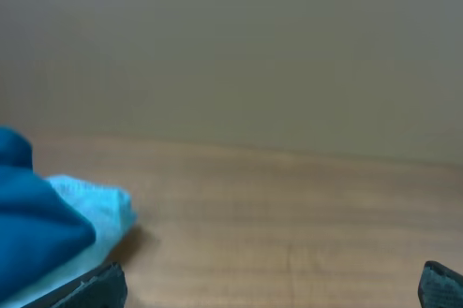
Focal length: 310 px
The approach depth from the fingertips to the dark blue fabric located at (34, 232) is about 12.4 cm.
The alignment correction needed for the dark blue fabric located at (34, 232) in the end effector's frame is 19.4 cm left and 8.0 cm down.
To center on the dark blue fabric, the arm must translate left.
